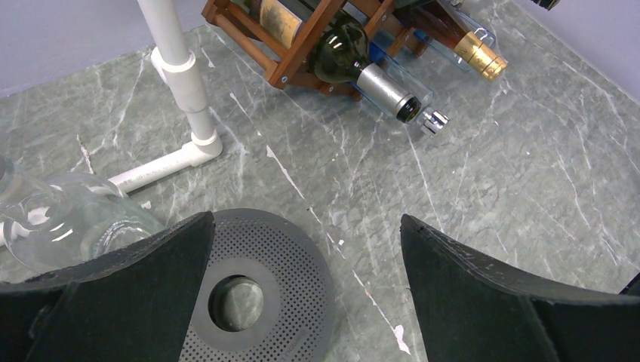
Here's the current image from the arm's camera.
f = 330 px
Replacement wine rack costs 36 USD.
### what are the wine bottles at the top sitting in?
a wooden rack

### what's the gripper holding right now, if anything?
nothing, it's empty

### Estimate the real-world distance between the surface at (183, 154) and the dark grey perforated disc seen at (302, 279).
About 0.231 m

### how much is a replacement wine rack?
36 USD

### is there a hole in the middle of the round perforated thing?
Yes, it has a round hole in its centre.

